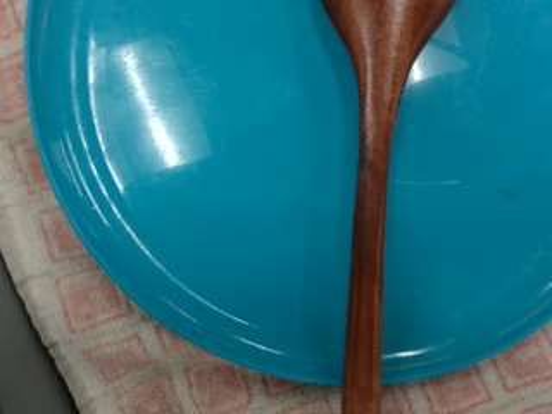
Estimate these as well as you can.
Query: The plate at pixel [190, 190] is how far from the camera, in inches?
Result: about 6.0 inches
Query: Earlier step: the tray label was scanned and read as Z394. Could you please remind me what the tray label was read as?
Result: The tray label was read as Z394.
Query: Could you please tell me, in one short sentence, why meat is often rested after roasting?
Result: Resting helps the meat keep its juices when it is cut.
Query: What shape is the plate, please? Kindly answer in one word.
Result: Round
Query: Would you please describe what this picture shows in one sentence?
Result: A brown wooden utensil lies across a shiny blue plate, which rests on a cloth with a reddish check pattern.
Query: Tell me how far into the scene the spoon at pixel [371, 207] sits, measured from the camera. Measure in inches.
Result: about 5.4 inches
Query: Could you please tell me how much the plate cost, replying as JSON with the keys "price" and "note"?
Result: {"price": null, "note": "I'm sorry, but the price can't be told from a photo."}
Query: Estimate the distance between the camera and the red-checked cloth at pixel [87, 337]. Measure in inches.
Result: about 6.1 inches
